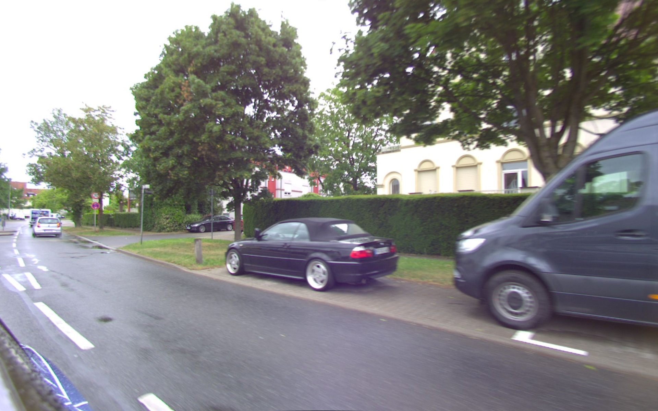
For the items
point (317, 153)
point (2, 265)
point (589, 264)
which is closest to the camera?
point (589, 264)

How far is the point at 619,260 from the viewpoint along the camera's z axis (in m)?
3.65

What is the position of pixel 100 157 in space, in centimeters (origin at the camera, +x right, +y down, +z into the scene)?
(-1892, -390, 2895)

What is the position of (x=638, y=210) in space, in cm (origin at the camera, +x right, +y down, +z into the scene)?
(329, 6, 358)

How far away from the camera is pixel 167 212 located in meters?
29.2

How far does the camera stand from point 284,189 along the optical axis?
47512 mm

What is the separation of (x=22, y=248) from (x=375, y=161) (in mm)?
24465

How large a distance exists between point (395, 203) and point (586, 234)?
33.7 feet

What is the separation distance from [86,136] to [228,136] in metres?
25.0

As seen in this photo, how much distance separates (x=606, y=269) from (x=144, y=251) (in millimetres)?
13559

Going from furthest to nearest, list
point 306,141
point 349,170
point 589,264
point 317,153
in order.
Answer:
point 349,170, point 317,153, point 306,141, point 589,264

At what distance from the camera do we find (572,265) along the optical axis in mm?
3939

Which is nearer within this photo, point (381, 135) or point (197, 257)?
point (197, 257)

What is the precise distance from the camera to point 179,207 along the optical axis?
3036 cm

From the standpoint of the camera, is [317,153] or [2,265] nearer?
[2,265]

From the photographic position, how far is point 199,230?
2884cm

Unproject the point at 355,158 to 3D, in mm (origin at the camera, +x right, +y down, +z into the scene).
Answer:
(3089, -4385, 33184)

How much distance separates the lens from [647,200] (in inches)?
138

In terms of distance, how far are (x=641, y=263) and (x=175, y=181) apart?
51.1ft

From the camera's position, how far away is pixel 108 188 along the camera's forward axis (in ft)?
107

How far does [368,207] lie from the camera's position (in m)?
15.0

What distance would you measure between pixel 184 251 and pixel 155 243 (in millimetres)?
5186

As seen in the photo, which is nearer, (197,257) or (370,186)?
(197,257)
